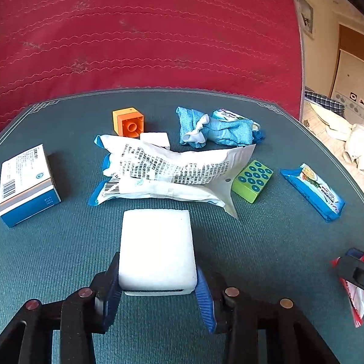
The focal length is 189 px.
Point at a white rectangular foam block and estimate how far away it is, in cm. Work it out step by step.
Pixel: (157, 248)
Endpoints: (119, 252), (193, 252)
Span in pixels = 193 - 119 = 74 px
Actual span ≈ 4.3 cm
Depth = focal length · actual span / span in pixels = 189 · 4.3 / 74 = 11.0 cm
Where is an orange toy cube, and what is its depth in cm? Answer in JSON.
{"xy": [129, 122], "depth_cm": 22.7}
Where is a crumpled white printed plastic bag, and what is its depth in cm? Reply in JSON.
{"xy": [168, 173], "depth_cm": 14.4}
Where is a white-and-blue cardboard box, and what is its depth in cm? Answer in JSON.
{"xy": [27, 184], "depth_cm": 15.1}
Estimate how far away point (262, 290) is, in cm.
12.2
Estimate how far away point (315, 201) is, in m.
0.175
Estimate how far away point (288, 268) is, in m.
0.133
